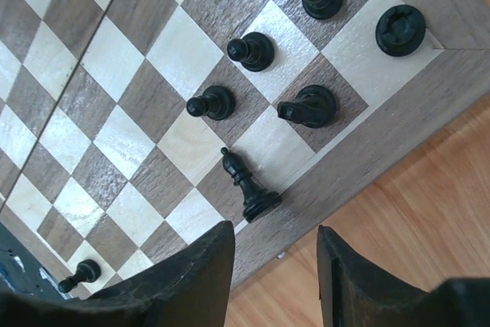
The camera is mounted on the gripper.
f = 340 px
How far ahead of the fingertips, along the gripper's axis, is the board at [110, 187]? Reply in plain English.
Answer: 0.046 meters in the pointing direction.
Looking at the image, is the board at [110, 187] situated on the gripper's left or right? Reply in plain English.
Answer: Left, judging by the image.
